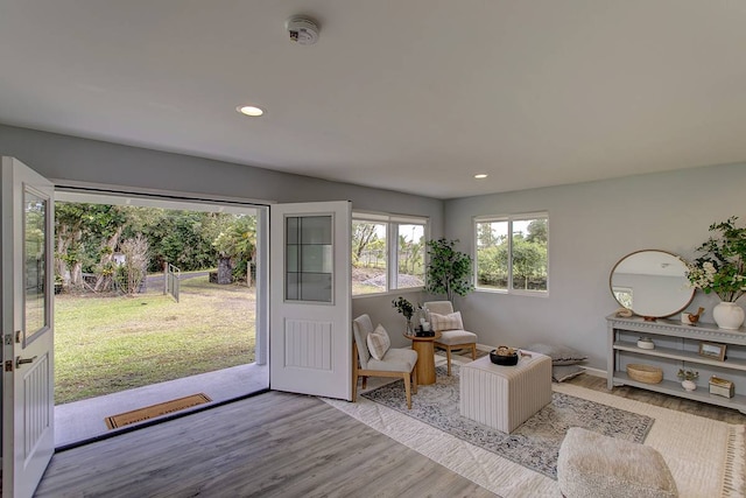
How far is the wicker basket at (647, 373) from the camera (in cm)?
382.2
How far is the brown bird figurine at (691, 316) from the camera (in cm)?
367.5
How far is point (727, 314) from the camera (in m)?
3.406
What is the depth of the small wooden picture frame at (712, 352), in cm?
350.0
